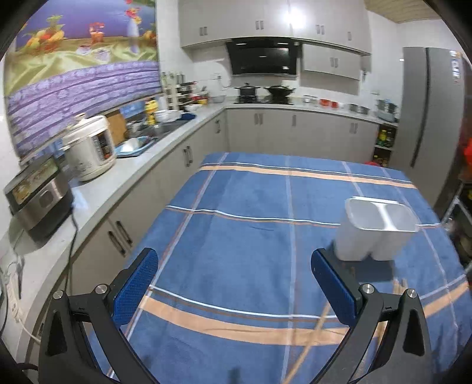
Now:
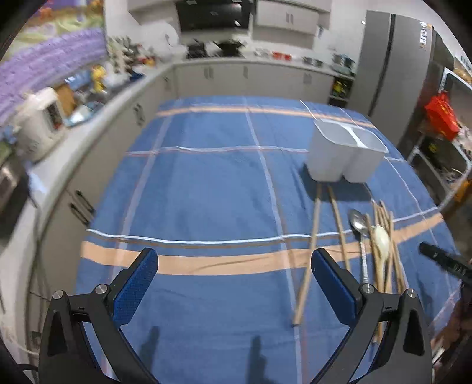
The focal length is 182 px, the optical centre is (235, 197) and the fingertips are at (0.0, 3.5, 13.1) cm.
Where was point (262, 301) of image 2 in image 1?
[256, 367]
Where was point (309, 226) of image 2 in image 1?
[320, 308]
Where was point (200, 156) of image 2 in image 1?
[233, 222]
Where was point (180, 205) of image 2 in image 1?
[206, 269]
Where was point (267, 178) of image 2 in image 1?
[292, 255]
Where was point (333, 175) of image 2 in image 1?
[358, 256]
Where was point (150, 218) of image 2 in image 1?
[177, 275]
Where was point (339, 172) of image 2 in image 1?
[364, 253]
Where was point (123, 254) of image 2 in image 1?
[146, 299]
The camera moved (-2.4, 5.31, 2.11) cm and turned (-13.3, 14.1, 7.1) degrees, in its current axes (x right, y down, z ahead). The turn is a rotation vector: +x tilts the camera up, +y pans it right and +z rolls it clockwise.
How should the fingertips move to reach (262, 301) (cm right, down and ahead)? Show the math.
In image 1: (256, 367)
Lens distortion: too large to triangulate
Depth ~ 18.3 cm
Right of the camera ~ 3.2 cm
Down from the camera ~ 12.1 cm
From the fingertips = (right, down, depth) - fingertips = (3.2, 12.1, 18.3) - (0.0, 3.5, 13.1) = (3.2, 8.6, 5.2) cm
Between the fingers? no
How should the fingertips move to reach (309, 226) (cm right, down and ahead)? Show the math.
In image 1: (320, 308)
Lens distortion: too large to triangulate
Depth ~ 25.0 cm
Right of the camera ~ 10.9 cm
Down from the camera ~ 4.4 cm
From the fingertips = (right, down, depth) - fingertips = (10.9, 4.4, 25.0) - (0.0, 3.5, 13.1) = (10.9, 0.9, 11.9) cm
Between the fingers? no
